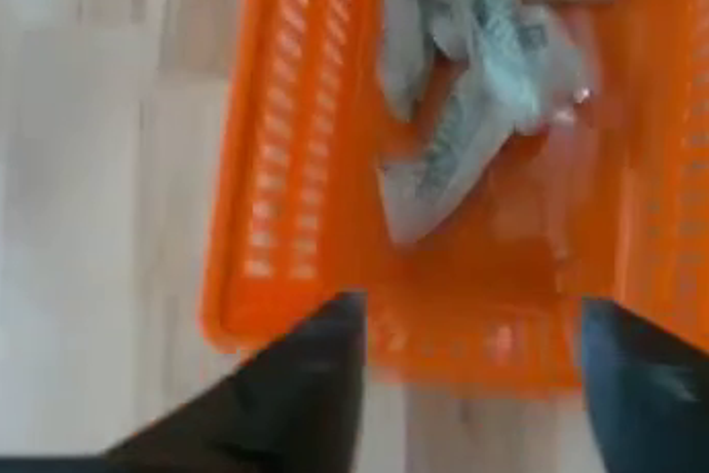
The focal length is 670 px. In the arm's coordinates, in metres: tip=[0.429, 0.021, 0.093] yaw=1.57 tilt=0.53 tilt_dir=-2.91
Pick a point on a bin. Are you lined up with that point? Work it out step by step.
Bin: at (483, 303)
Spot straight below the gripper: (495, 330)
Error right in the picture ≈ -0.004 m
Error up in the picture ≈ 0.007 m
Picture right, in the arm's axes = (cos(yaw), sin(yaw)) = (cos(1.57), sin(1.57)) = (0.001, 1.000)
Picture up, in the arm's axes = (-sin(yaw), cos(yaw)) = (-1.000, 0.001)
Move = error right · picture right + error up · picture up = -0.004 · (0.001, 1.000) + 0.007 · (-1.000, 0.001) = (-0.007, -0.004) m
Target = tip + move = (0.429, 0.021) + (-0.007, -0.004) = (0.422, 0.017) m
Length of the move = √((-0.007)² + (-0.004)²) = 0.008 m
Lined up (within 0.02 m)? 0.008 < 0.02, so yes
